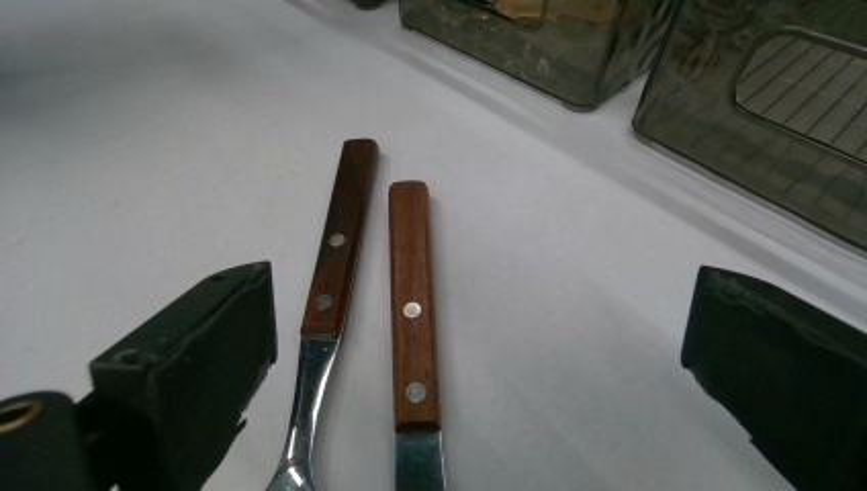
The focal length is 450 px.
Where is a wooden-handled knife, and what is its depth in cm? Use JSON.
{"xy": [409, 297], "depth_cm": 14.6}
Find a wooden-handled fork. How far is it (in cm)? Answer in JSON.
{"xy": [334, 254], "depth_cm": 16.0}
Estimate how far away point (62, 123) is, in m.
0.238
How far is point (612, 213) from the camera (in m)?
0.178
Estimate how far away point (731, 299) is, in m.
0.078
